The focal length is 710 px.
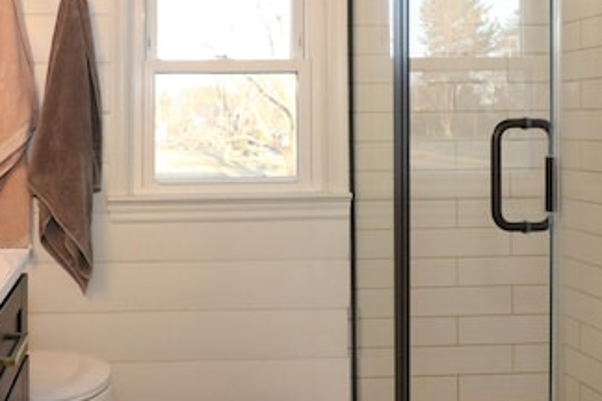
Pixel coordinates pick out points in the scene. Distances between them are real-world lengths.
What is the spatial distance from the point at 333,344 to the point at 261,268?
38 cm

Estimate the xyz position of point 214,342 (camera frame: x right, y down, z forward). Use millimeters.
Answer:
(-304, 500, 2517)

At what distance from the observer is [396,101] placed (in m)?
2.17

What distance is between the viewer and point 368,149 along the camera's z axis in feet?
7.85

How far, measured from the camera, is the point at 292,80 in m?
2.52

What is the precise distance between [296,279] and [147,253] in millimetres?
528

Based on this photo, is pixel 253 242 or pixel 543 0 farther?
pixel 253 242

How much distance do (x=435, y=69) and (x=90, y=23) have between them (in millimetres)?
1208

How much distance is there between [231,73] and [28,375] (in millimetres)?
1202

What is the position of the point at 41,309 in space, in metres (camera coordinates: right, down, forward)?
(-0.89, 0.37, 2.45)

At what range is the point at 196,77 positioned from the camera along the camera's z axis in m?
2.49

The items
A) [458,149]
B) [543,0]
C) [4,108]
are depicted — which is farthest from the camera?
[4,108]

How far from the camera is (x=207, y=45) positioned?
8.20 feet

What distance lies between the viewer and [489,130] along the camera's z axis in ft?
5.50

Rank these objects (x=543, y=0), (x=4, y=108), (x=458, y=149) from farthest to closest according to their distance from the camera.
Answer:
(x=4, y=108) > (x=458, y=149) > (x=543, y=0)

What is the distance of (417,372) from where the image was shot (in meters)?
2.06

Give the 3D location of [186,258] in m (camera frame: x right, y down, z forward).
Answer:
(-0.40, 0.20, 2.49)

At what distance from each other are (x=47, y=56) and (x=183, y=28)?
47cm

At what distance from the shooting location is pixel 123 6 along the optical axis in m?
2.41

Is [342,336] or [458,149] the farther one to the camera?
[342,336]

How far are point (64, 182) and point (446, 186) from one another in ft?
3.99

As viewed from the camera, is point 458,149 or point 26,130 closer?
point 458,149

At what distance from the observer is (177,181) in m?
2.49
